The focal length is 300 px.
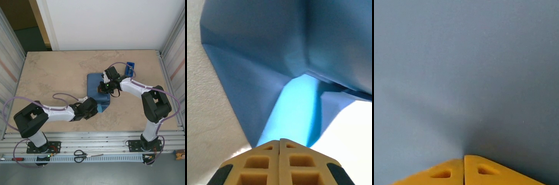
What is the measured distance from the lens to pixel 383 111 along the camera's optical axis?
4.15 inches

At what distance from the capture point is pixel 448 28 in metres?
0.08

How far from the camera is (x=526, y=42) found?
71 mm

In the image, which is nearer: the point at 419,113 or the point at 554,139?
the point at 554,139

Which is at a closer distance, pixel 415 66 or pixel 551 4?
pixel 551 4

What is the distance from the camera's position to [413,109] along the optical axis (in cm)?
9.7

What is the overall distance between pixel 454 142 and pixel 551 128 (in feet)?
0.10

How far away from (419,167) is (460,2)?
57mm

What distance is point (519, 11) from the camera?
7.0cm

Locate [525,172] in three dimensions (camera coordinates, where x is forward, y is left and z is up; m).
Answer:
(0.082, -0.015, -0.021)

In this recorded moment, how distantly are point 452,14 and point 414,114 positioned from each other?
0.04 m

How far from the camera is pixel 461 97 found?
86mm

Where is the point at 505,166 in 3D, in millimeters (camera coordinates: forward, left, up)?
(84, -11, -20)

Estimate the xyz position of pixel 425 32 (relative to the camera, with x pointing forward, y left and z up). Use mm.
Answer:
(88, 12, 18)

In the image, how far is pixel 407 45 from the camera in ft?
0.30

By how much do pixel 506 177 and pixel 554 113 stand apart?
21mm

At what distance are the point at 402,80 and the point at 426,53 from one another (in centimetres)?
1.4

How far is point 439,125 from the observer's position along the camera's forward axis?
0.306ft

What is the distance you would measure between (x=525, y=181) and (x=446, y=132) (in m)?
0.03

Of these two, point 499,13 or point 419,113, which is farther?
point 419,113

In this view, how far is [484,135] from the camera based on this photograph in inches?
3.36
